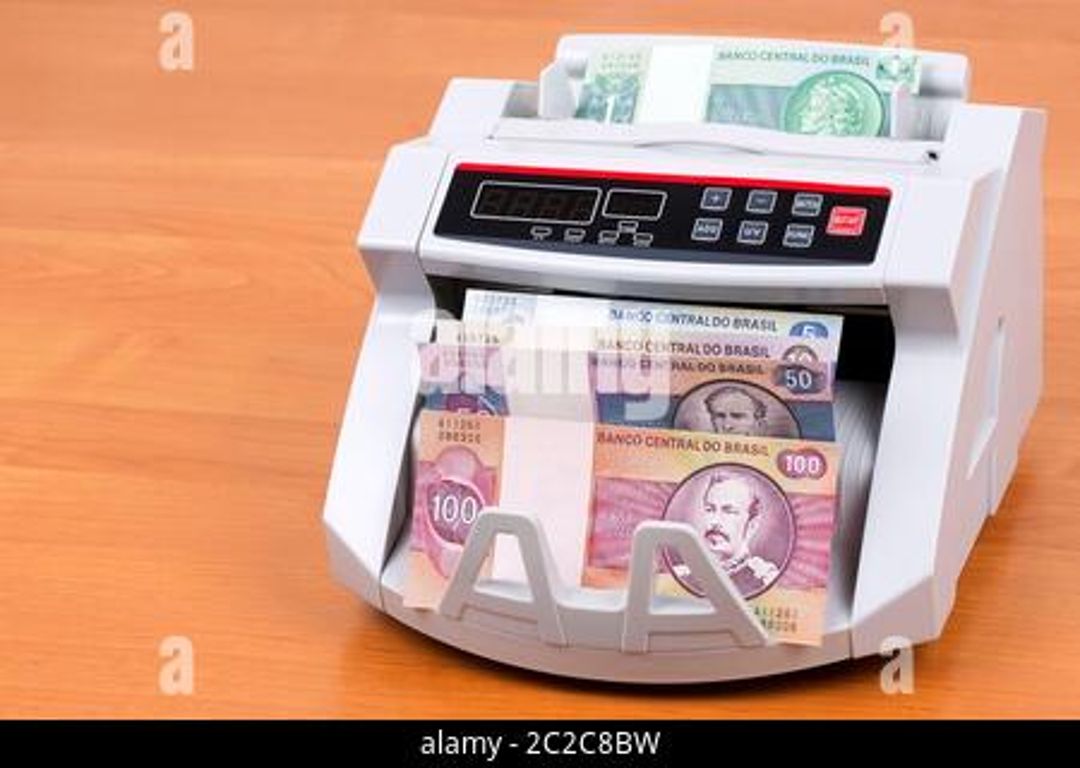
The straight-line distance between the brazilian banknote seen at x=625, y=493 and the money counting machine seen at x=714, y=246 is 0.1 m.
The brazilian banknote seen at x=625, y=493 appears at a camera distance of 1.4 m.
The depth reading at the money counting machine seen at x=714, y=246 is 1.4 m.
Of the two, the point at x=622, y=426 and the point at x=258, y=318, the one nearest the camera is the point at x=622, y=426.
